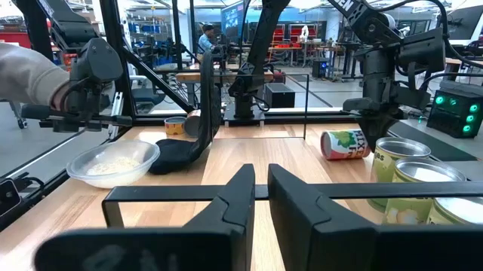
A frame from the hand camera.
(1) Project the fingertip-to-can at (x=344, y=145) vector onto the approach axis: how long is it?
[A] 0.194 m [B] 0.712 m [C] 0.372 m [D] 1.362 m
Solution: C
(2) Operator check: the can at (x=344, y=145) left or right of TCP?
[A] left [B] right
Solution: B
